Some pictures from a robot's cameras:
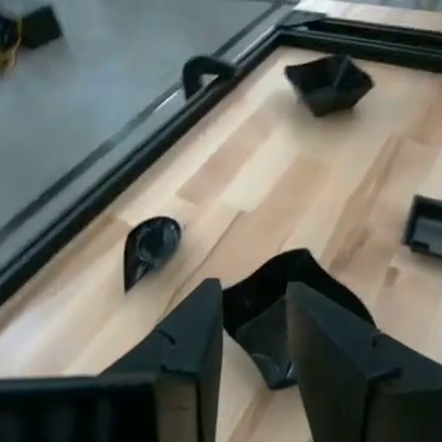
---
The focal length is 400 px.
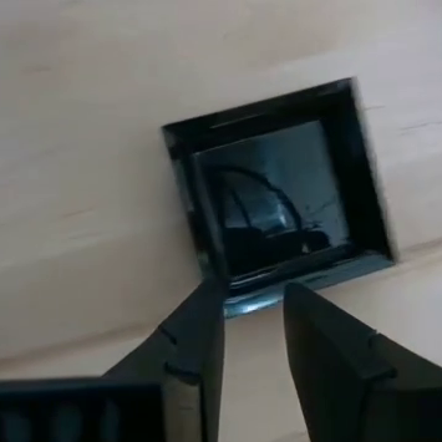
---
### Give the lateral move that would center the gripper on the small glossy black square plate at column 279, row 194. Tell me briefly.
About 1.0 cm right, I think.

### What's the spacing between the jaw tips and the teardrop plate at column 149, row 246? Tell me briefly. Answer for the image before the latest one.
roughly 26.7 cm

